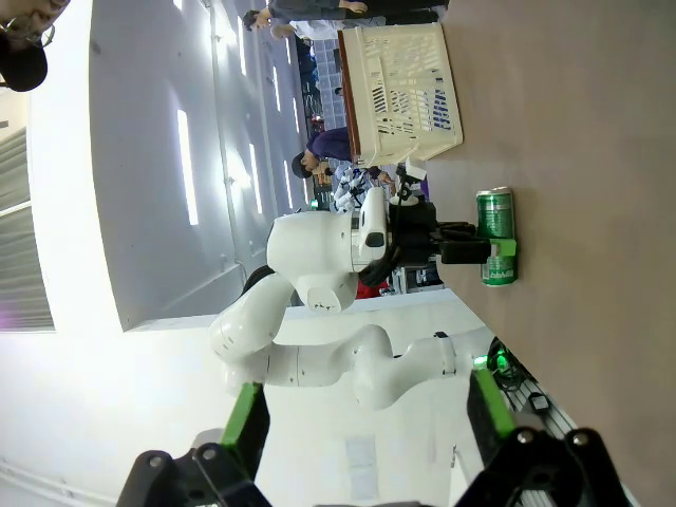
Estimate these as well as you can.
Question: how far is it the surface at x=428, y=235 to the Shopping basket at x=402, y=86
I need it in metres.
Answer: The distance is about 0.31 metres.

Question: At what distance from the camera does the surface at x=503, y=108 appear? I need it in metres.
Answer: I'd estimate 0.44 metres.

Question: Where along the depth axis is the Shopping basket at x=402, y=86, counting from the camera? I need it in metres.
Answer: It's about 0.63 metres away.

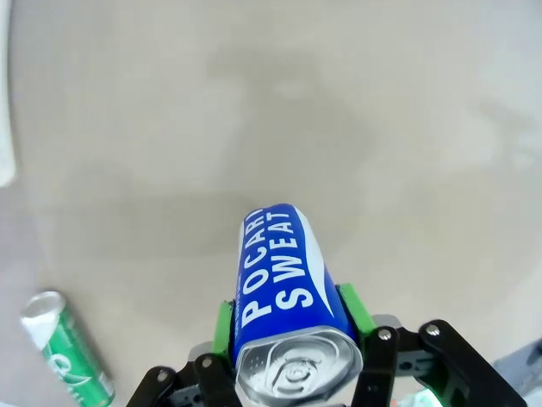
Question: how far is it the green can at x=69, y=363 to the blue can at x=284, y=272
I need it in metres.
Answer: The distance is about 0.23 metres.

Question: At what distance from the camera does the green can at x=69, y=363 appear? I need it in metres.
Answer: I'd estimate 0.21 metres.

Question: Where along the depth axis is the blue can at x=284, y=272, counting from the camera? I need it in metres.
Answer: It's about 0.13 metres away.

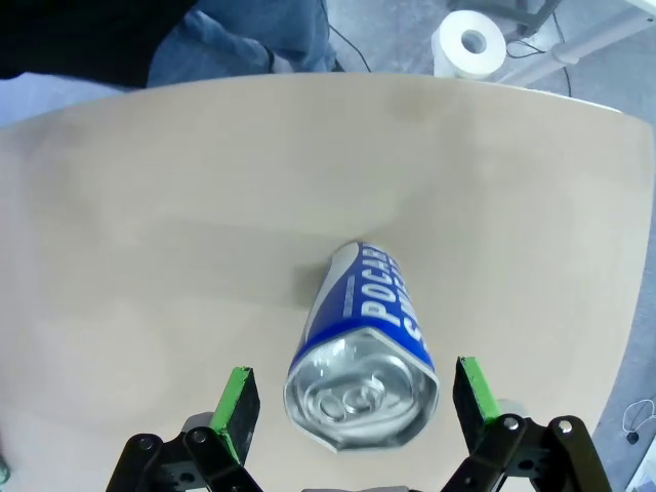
Question: how far is it the blue can at x=362, y=353 to the surface at x=419, y=222
I need it in metres.
Answer: The distance is about 0.13 metres.

Question: At what distance from the camera does the surface at x=149, y=380 appear? I need it in metres.
Answer: I'd estimate 0.26 metres.

Question: Where along the depth axis is the blue can at x=362, y=353, counting from the camera? I need it in metres.
Answer: It's about 0.11 metres away.

